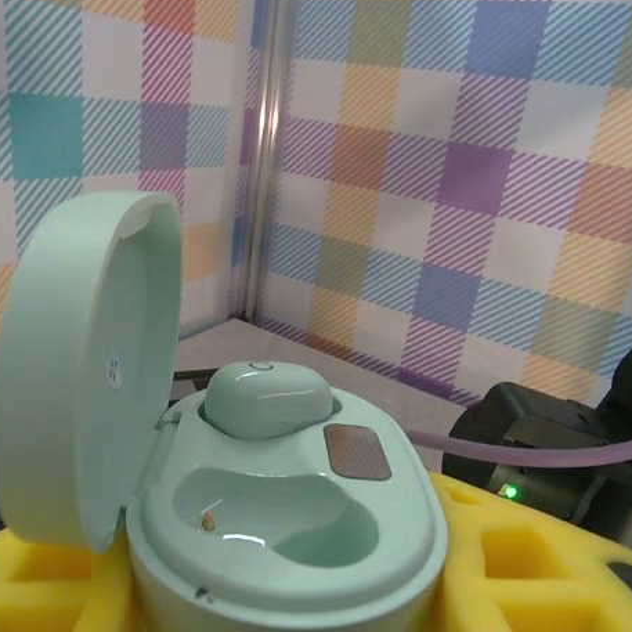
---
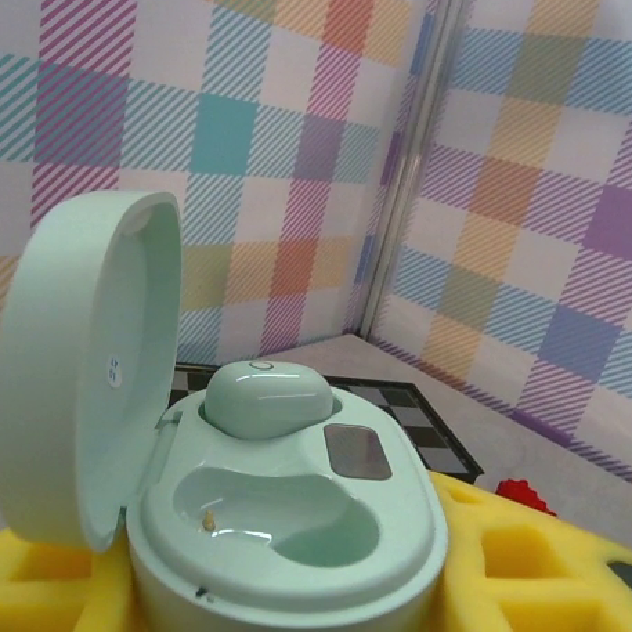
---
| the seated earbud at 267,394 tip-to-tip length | 21 millimeters |
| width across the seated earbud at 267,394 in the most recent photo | 13 millimeters |
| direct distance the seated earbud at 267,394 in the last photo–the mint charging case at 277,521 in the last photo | 20 millimeters |
